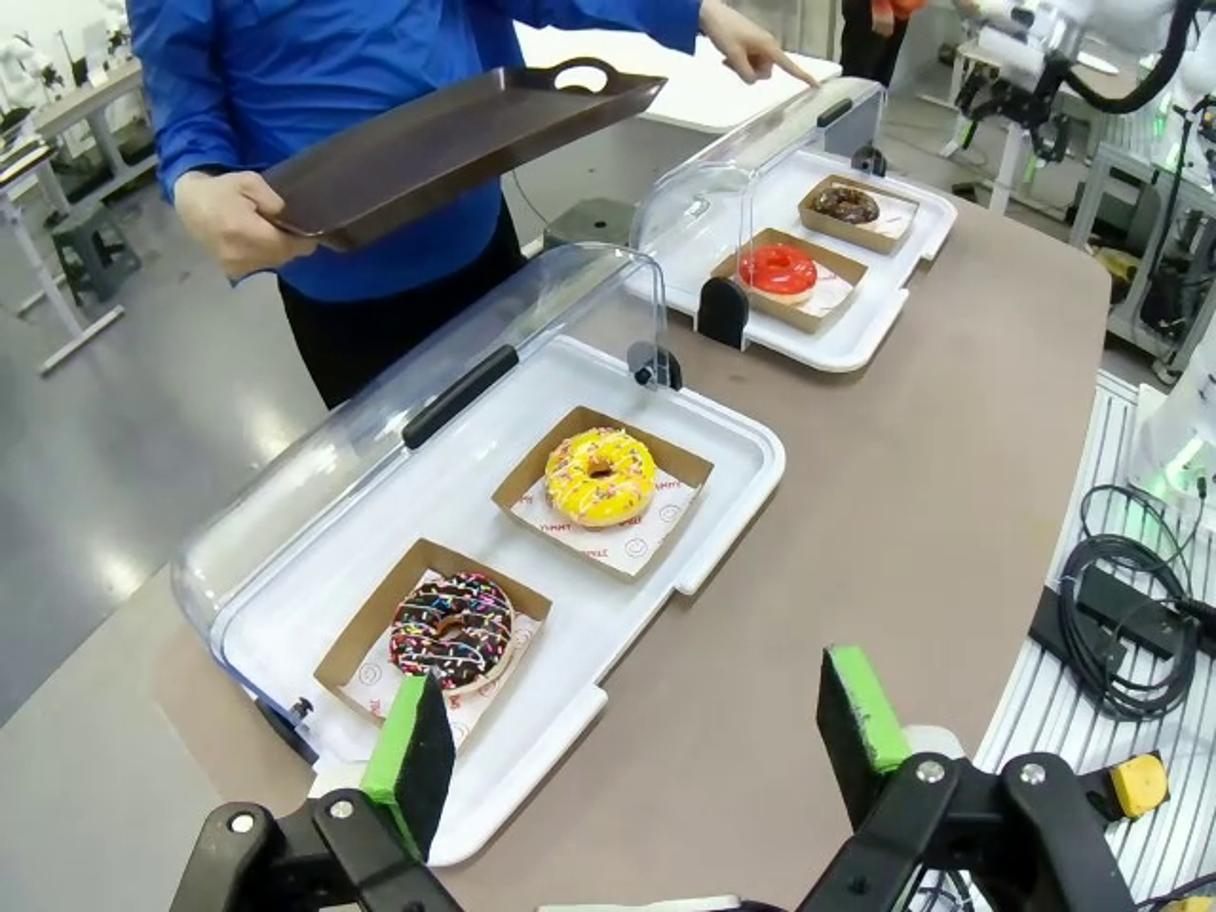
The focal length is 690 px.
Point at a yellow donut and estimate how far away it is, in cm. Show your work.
Position in the image: (601, 474)
Opposite edges: (548, 495), (652, 460)
Size in pixels = sqrt((652 - 548)**2 + (495 - 460)**2) = 110 px
Physical size ~ 9.3 cm
Depth = focal length * physical size / size in pixels = 690 * 9.3 / 110 = 58.3 cm
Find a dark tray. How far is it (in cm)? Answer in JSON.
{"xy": [386, 171], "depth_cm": 58.7}
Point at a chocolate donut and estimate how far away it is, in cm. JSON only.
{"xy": [449, 635], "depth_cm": 47.3}
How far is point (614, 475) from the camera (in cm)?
56.7
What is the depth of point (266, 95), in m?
0.587
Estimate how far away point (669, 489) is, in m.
0.587
